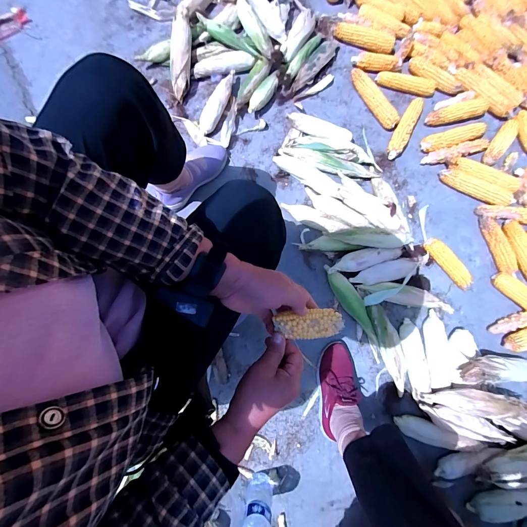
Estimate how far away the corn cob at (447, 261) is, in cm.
80.9
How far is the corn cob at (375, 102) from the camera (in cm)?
89.8
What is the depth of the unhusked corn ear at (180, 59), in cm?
87.8
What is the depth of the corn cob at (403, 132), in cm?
88.9
